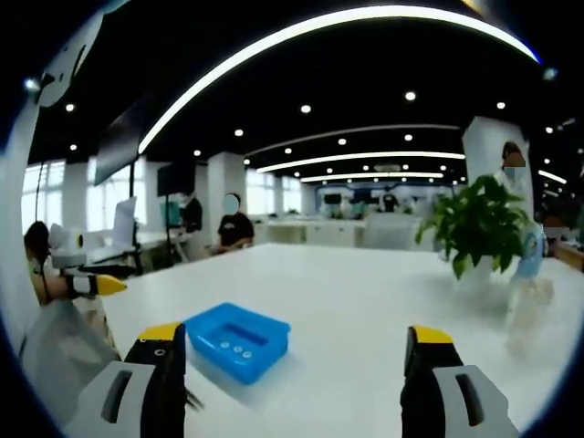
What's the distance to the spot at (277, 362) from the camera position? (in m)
0.27 m
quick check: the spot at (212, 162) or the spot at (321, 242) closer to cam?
The spot at (321, 242)
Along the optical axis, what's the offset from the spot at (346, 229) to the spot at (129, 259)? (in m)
-1.11 m
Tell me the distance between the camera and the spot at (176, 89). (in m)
1.69 m
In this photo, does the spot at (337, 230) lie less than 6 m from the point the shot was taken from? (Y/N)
Y
